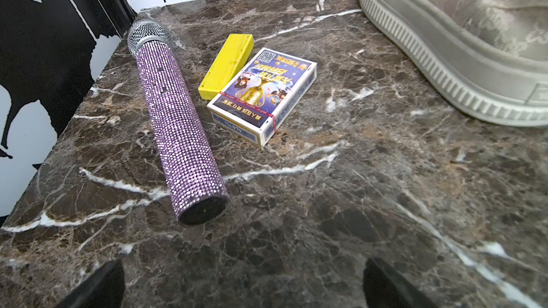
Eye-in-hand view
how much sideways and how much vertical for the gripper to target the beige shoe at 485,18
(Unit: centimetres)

15.8cm to the right and 7.8cm up, roughly.

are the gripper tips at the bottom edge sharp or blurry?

blurry

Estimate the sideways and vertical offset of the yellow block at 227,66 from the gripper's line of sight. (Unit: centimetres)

The offset is 1.2cm to the left and 3.0cm up.

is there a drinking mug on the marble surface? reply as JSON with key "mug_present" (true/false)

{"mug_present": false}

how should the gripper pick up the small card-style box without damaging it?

grip opposite sides gently, don't crush it

